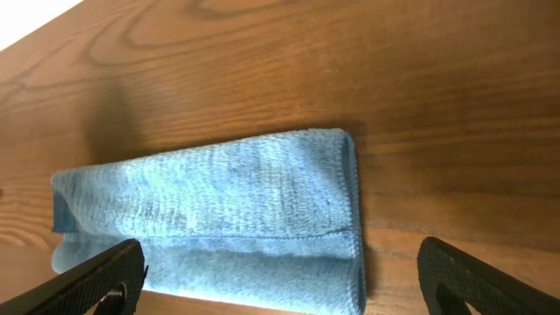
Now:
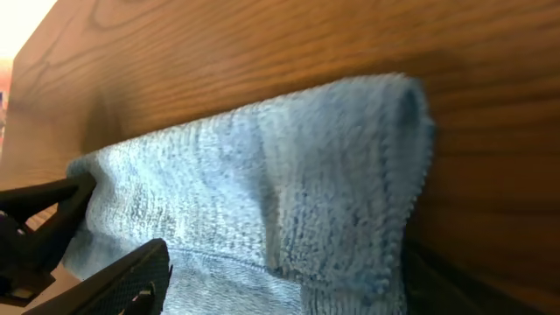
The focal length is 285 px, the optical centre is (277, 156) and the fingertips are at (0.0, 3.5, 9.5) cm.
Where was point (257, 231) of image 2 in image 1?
[258, 217]
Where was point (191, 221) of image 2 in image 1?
[202, 215]
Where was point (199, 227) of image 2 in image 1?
[209, 218]
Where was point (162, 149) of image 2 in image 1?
[180, 164]
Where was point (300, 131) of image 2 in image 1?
[287, 157]
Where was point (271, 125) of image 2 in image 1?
[267, 152]
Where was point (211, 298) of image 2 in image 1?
[218, 263]
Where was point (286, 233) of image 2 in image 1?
[287, 215]
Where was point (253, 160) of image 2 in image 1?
[252, 171]
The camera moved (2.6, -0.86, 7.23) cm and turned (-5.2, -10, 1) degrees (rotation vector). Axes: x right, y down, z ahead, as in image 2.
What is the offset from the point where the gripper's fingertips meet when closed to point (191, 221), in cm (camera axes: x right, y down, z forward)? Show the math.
Same point in image 1: (202, 215)
Lens distortion: small
Without the rotation = (202, 215) rotated by (5.2, 10, -1) degrees = (255, 188)
Shift in x = 255 - 191 = 64 px
Pixels from centre = 255 - 277 = -22 px
Depth = (focal length * move right - pixels from centre * move ahead) / shift = (285 * 2.6 - (-22) * 7.23) / 64 = (741 - (-159.06)) / 64 = 900.06 / 64 = 14.1 cm
Right of the camera = (x - centre x) * depth / focal length = (191 - 277) * 14.1 / 285 = -4.3 cm
Down from the camera = (y - centre y) * depth / focal length = (221 - 156) * 14.1 / 285 = 3.2 cm
From the fingertips = (right, down, depth) - fingertips = (-4.3, 3.2, 14.1) - (0.0, 3.5, 9.5) = (-4.3, -0.3, 4.6) cm
Between the fingers? no
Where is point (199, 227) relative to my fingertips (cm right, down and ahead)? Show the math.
Same point in image 1: (209, 218)
Lens distortion: small
Without the rotation = (209, 218) rotated by (5.2, 10, -1) degrees = (261, 191)
Shift in x = 261 - 199 = 62 px
Pixels from centre = 261 - 277 = -16 px
Depth = (focal length * move right - pixels from centre * move ahead) / shift = (285 * 2.6 - (-16) * 7.23) / 62 = (741 - (-115.68)) / 62 = 856.68 / 62 = 13.8 cm
Right of the camera = (x - centre x) * depth / focal length = (199 - 277) * 13.8 / 285 = -3.8 cm
Down from the camera = (y - centre y) * depth / focal length = (227 - 156) * 13.8 / 285 = 3.4 cm
From the fingertips = (right, down, depth) - fingertips = (-3.8, 3.4, 13.8) - (0.0, 3.5, 9.5) = (-3.8, -0.1, 4.3) cm
Between the fingers? no
